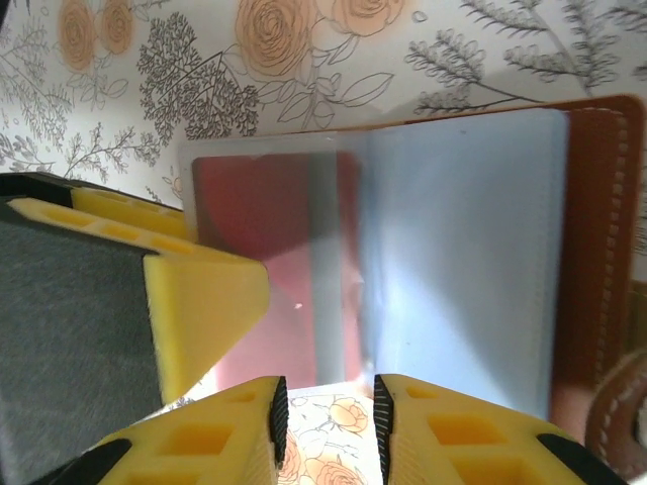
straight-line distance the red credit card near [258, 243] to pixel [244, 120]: 6.5 cm
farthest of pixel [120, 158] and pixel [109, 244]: Pixel [120, 158]
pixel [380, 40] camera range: 13.0 cm
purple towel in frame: False
